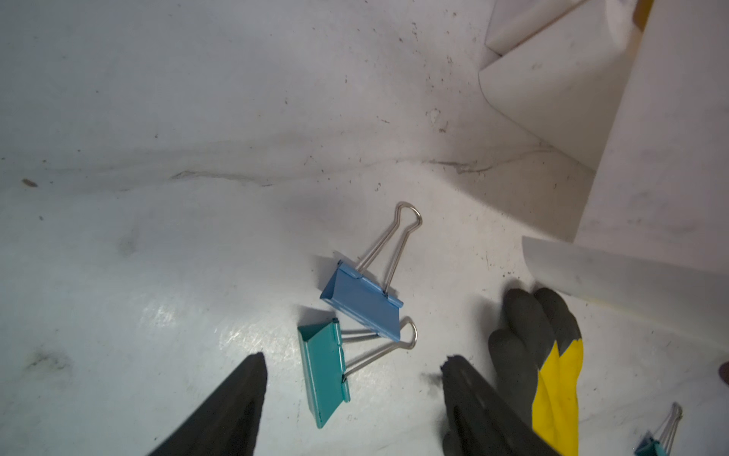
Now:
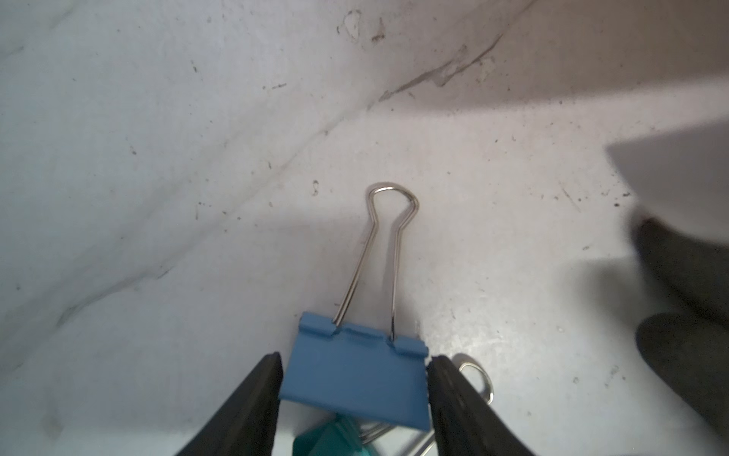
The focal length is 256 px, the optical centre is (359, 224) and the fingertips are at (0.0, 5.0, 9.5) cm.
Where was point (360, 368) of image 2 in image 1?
[367, 297]
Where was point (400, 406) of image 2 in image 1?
[384, 326]
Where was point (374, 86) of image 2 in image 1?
[429, 153]
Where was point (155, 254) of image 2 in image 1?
[267, 171]
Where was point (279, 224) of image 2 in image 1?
[349, 195]
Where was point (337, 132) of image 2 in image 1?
[402, 164]
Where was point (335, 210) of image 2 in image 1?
[382, 205]
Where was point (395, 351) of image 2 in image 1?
[386, 299]
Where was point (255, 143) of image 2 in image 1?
[358, 143]
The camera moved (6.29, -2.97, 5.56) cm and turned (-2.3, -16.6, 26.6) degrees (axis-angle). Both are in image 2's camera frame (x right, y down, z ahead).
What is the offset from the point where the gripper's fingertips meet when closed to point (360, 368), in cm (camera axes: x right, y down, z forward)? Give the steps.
In image 1: (367, 297)
Lens distortion: small
With the camera's turn undone = (367, 297) rotated by (2.3, 16.6, -26.6) degrees = (473, 261)
Disparity in x = 473 − 360 = 113 px
Pixels from centre = 473 − 359 = 114 px
Depth = (focal length × move right − pixels from centre × move ahead) ÷ disparity = (256 × 6.29 − 114 × 5.56) ÷ 113 = (1610.24 − 633.84) ÷ 113 = 976.4 ÷ 113 = 8.6 cm
Right of the camera ≈ 0.0 cm
Down from the camera ≈ 4.6 cm
From the fingertips = (right, down, depth) − fingertips = (0.0, 4.6, 8.6) − (0.0, 5.0, 9.5) = (0.0, -0.4, -0.9) cm
If I closed now, would that point be between the fingertips? yes
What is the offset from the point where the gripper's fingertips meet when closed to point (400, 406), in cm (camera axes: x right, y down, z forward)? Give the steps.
In image 1: (384, 326)
Lens distortion: small
With the camera's turn undone = (384, 326) rotated by (2.3, 16.6, -26.6) degrees = (506, 282)
Disparity in y = 282 − 406 = -124 px
Pixels from centre = 282 − 224 = 58 px
Depth = (focal length × move down − pixels from centre × move ahead) ÷ disparity = (256 × (-2.97) − 58 × 5.56) ÷ (-124) = (-760.32 − 322.48) ÷ (-124) = -1082.8 ÷ (-124) = 8.7 cm
Right of the camera ≈ 1.4 cm
Down from the camera ≈ 5.8 cm
From the fingertips = (right, down, depth) − fingertips = (1.4, 5.8, 8.7) − (0.0, 5.0, 9.5) = (1.4, 0.8, -0.8) cm
If I closed now, would that point be between the fingertips? yes
